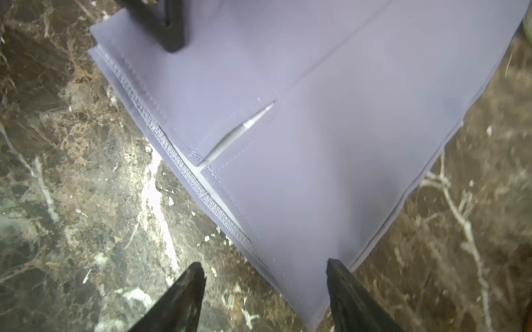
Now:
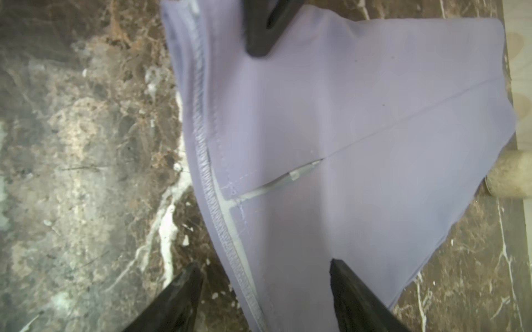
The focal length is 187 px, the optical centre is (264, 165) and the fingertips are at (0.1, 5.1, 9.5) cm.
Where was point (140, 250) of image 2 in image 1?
[139, 215]
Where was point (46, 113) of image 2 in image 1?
[57, 143]
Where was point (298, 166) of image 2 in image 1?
[251, 115]
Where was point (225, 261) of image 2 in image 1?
[207, 211]
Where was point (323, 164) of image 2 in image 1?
[277, 104]
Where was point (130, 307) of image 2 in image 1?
[145, 256]
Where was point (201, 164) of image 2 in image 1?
[165, 146]
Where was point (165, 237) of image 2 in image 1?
[154, 202]
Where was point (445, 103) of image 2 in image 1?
out of view
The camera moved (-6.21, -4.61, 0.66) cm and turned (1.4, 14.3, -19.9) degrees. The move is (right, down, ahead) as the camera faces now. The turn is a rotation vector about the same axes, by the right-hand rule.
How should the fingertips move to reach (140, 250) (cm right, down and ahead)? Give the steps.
In image 1: (139, 215)
Lens distortion: small
Corrected for the turn = (139, 215) rotated by (-1.4, -14.3, 19.9) degrees = (41, 166)
Disparity in x = 41 - 140 = -99 px
Pixels from centre = 41 - 264 = -223 px
Depth = (focal length × move right - pixels from centre × move ahead) / disparity = (187 × (-6.21) - (-223) × 0.66) / (-99) = (-1161.27 - (-147.18)) / (-99) = -1014.09 / (-99) = 10.2 cm
Right of the camera ≈ -6.8 cm
Down from the camera ≈ 4.4 cm
Offset = (right, down, depth) - fingertips = (-6.8, 4.4, 10.2) - (0.1, 5.1, 9.5) = (-6.9, -0.7, 0.7) cm
Between the fingers? no
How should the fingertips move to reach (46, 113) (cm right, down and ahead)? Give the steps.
In image 1: (57, 143)
Lens distortion: small
Corrected for the turn = (57, 143) rotated by (-1.4, -14.3, 19.9) degrees = (-54, 32)
Disparity in x = -54 - 46 = -100 px
Pixels from centre = -54 - 264 = -318 px
Depth = (focal length × move right - pixels from centre × move ahead) / disparity = (187 × (-6.21) - (-318) × 0.66) / (-100) = (-1161.27 - (-209.88)) / (-100) = -951.39 / (-100) = 9.5 cm
Right of the camera ≈ -11.2 cm
Down from the camera ≈ -2.4 cm
Offset = (right, down, depth) - fingertips = (-11.2, -2.4, 9.5) - (0.1, 5.1, 9.5) = (-11.3, -7.5, 0.0) cm
Between the fingers? no
